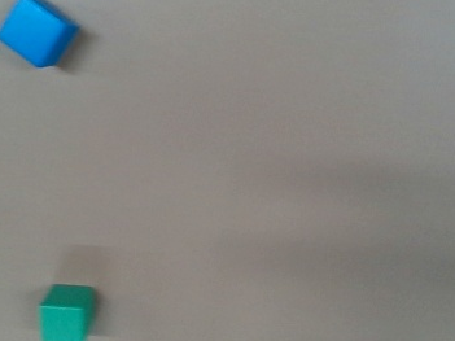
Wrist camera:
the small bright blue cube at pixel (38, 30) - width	5.9cm.
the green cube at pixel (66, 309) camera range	55.6cm.
